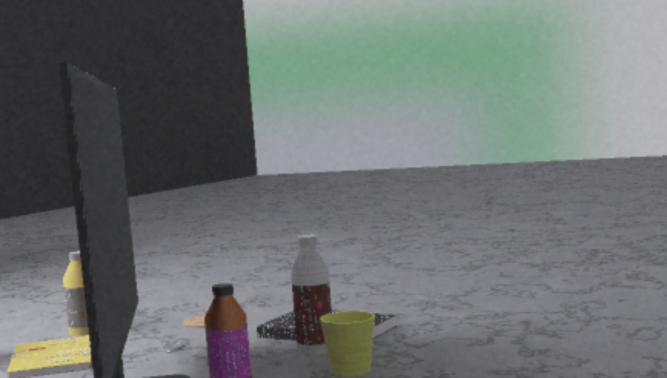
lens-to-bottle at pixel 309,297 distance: 1.4 m
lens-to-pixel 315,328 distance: 1.4 m
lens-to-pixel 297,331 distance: 1.4 m
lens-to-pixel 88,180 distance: 0.9 m
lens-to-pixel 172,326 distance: 1.7 m
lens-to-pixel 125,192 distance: 1.4 m
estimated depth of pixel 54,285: 2.2 m
